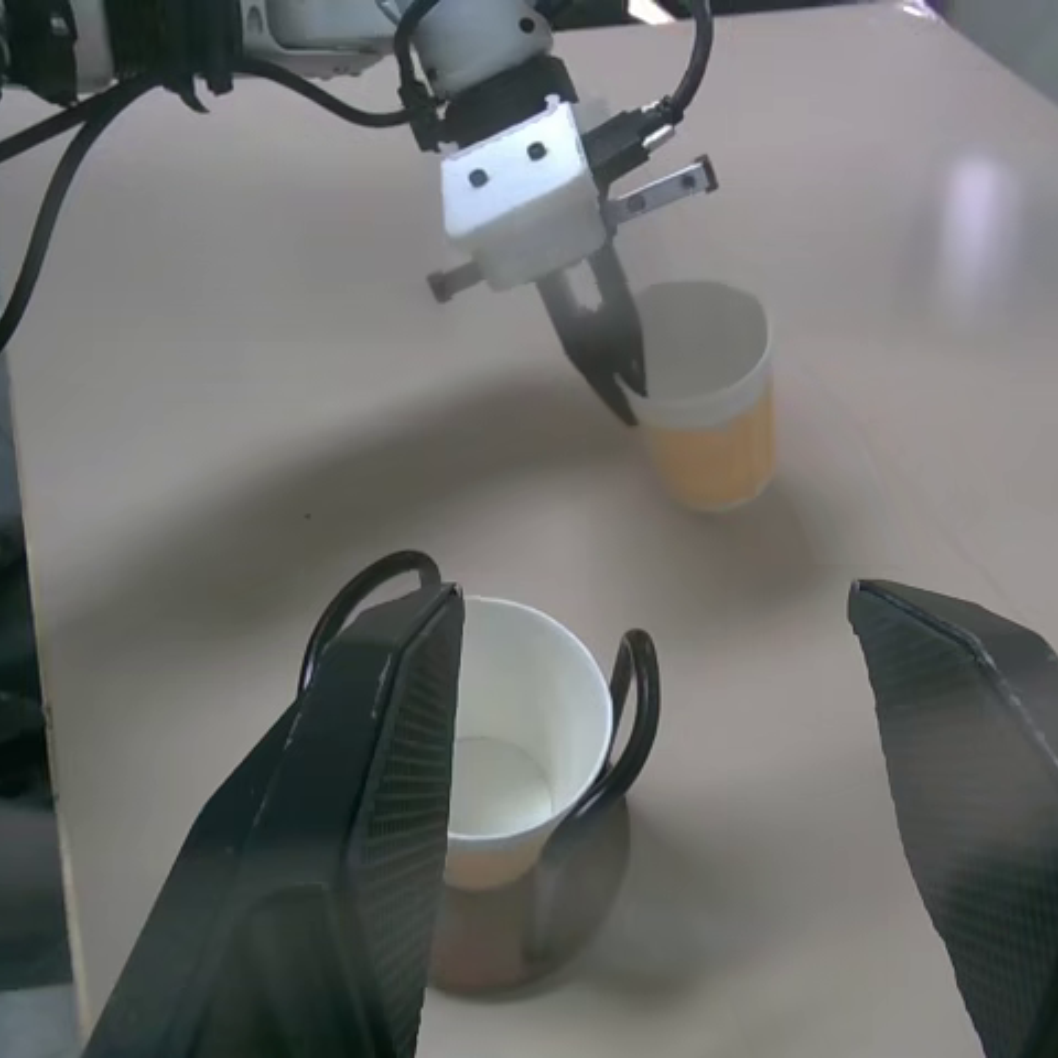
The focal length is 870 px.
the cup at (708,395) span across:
57 millimeters
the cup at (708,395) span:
103 millimeters
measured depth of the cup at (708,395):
336 millimeters
